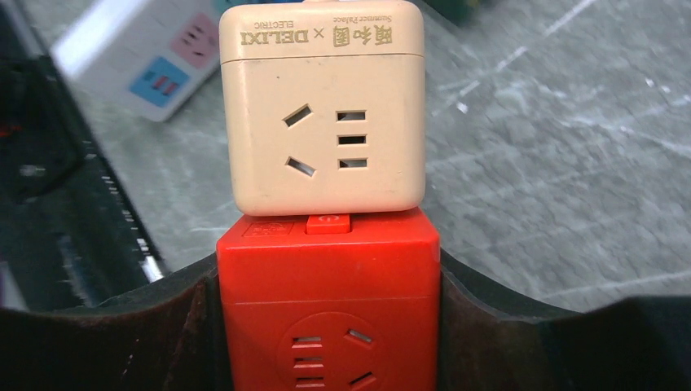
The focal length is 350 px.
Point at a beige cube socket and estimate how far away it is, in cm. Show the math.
Pixel: (323, 59)
Edge pixels: (226, 111), (423, 103)
Span in the image = sqrt((423 - 226)^2 + (111 - 103)^2) = 197 px
Physical span ≈ 5.3 cm
Depth = focal length * physical span / span in the image = 350 * 5.3 / 197 = 9.4 cm
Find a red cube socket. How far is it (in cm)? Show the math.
Pixel: (329, 289)
Edge pixels: (222, 299), (438, 299)
Span in the image = 438 - 222 = 216 px
Physical span ≈ 5.6 cm
Depth = focal length * physical span / span in the image = 350 * 5.6 / 216 = 9.1 cm
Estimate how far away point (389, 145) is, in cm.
9.5
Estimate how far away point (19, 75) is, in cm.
30.0
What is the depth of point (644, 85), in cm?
23.5
